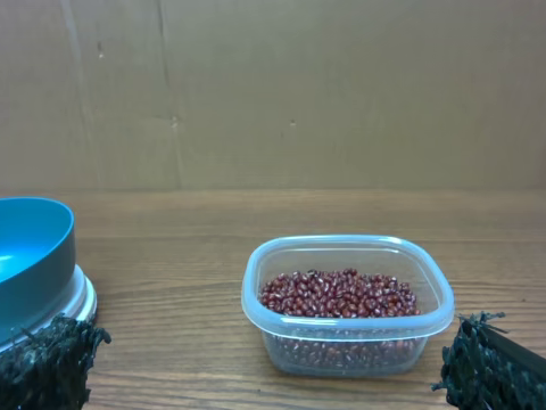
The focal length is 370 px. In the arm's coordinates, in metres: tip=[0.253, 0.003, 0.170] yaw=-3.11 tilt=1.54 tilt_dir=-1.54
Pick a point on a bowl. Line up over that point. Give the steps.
Bowl: at (317, 346)
Where the gripper would land: below the picture
Error right in the picture ≈ 0.028 m
Error up in the picture ≈ 0.121 m
Picture right, in the arm's axes = (cos(yaw), sin(yaw)) = (cos(-3.11), sin(-3.11)) = (-1.000, -0.032)
Picture up, in the arm's axes = (-sin(yaw), cos(yaw)) = (0.032, -1.000)
Move = error right × picture right + error up × picture up = 0.028 × (-1.000, -0.032) + 0.121 × (0.032, -1.000) = (-0.024, -0.122) m
New position = tip + move = (0.253, 0.003) + (-0.024, -0.122) = (0.229, -0.119) m
Length of the move = √((-0.024)² + (-0.122)²) = 0.124 m
Lined up already (within 0.02 m)? 0.124 ≥ 0.02, so no
